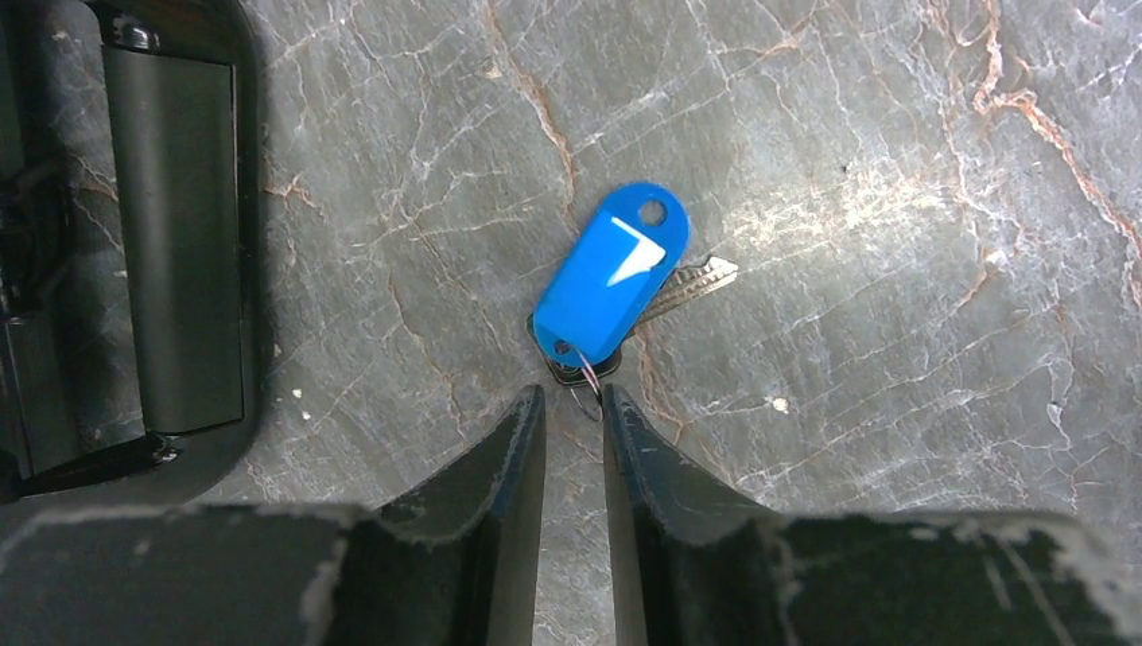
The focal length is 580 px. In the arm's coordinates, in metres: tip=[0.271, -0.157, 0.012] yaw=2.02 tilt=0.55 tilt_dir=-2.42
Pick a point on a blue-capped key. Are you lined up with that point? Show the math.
Blue-capped key: at (628, 249)
Going straight down, the gripper lands at: (574, 391)
Gap right in the image ≈ 0.013 m
Gap up in the image ≈ 0.039 m
Image right, in the arm's axes = (cos(yaw), sin(yaw)) = (cos(2.02), sin(2.02)) = (-0.434, 0.901)
Image up, in the arm's axes = (-sin(yaw), cos(yaw)) = (-0.901, -0.434)
Move = gap right · image right + gap up · image up = 0.013 · (-0.434, 0.901) + 0.039 · (-0.901, -0.434) = (-0.041, -0.005) m
Target = tip + move = (0.271, -0.157) + (-0.041, -0.005) = (0.230, -0.162) m
Length of the move = √((-0.041)² + (-0.005)²) = 0.041 m
Lined up (within 0.02 m)? 0.041 ≥ 0.02, so no
